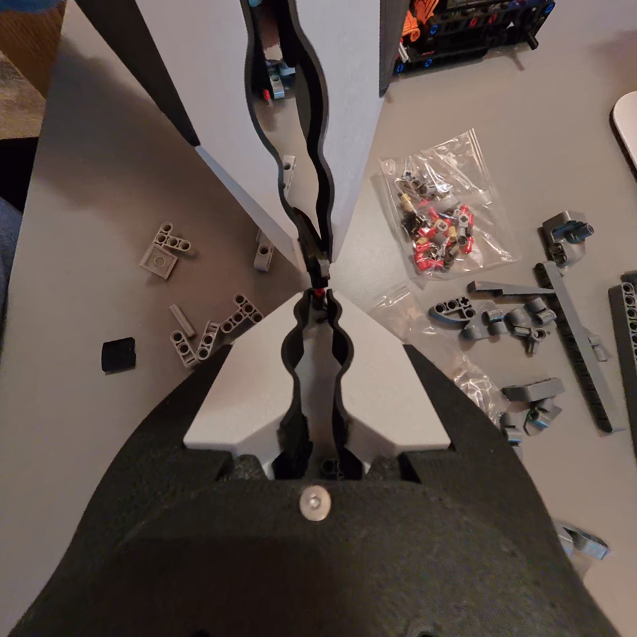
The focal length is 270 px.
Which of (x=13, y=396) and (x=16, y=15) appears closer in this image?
(x=13, y=396)

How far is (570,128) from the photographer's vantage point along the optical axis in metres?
0.204

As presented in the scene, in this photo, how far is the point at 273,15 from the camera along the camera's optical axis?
0.338 feet

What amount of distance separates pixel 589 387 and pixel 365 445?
0.550 feet

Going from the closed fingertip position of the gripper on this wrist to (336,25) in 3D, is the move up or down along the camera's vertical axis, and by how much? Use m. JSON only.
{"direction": "up", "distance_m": 0.068}

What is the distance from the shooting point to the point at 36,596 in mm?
128

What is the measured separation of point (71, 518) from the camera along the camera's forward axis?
5.37 inches

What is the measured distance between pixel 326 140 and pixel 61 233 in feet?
0.624

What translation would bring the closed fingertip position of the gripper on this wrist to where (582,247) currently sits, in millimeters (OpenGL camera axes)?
(173, 32, -23)

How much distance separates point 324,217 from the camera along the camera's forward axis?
0.111 metres

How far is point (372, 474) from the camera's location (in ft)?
0.188

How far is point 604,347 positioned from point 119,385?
0.939 feet

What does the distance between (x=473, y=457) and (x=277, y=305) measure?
0.423ft

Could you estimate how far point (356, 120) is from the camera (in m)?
0.092

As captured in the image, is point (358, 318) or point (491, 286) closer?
point (358, 318)

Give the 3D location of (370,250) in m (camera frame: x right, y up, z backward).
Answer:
(0.035, 0.045, -0.177)

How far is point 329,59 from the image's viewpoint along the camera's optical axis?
8.0cm

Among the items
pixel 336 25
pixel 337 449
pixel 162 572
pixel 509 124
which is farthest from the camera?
pixel 509 124

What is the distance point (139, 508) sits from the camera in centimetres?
5.2

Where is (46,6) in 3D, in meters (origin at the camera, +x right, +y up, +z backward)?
(-0.166, 0.191, -0.163)

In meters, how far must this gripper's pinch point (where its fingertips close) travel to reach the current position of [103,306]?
0.133

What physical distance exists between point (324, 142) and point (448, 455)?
0.102 meters

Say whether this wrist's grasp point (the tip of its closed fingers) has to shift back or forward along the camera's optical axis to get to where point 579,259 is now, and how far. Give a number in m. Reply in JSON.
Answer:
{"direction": "forward", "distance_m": 0.023}

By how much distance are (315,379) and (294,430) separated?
3.28 inches

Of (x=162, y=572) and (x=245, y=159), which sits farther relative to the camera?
(x=245, y=159)

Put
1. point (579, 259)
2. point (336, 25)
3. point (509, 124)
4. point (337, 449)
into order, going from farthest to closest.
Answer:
point (509, 124) → point (579, 259) → point (337, 449) → point (336, 25)

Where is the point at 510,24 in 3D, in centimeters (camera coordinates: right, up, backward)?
(15.1, 23.1, -21.0)
